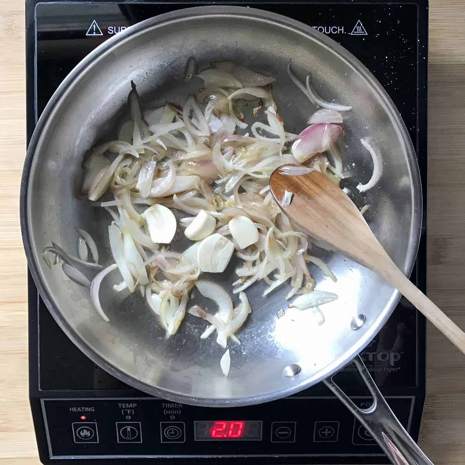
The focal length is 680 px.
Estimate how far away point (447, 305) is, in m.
0.52
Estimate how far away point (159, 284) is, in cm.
52.5
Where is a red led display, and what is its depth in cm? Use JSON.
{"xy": [228, 430], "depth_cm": 50.2}
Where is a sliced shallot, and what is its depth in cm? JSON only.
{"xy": [97, 288], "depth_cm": 50.6}
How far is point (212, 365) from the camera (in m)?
0.51
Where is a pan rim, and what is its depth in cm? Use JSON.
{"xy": [128, 37], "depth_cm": 45.5}
